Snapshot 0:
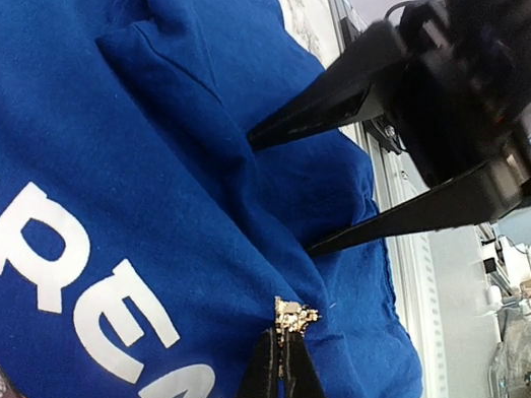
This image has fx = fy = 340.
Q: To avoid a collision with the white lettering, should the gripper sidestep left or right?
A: right
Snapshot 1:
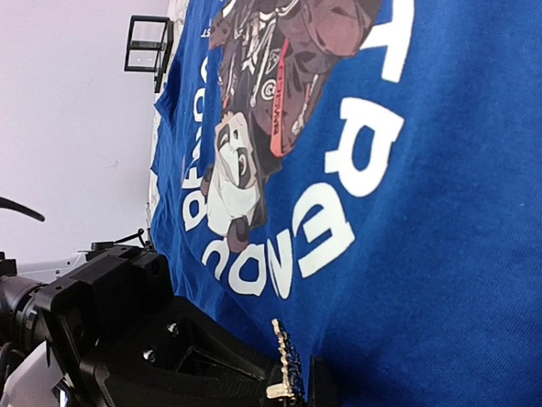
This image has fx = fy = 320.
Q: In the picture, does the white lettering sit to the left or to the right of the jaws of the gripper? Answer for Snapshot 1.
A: right
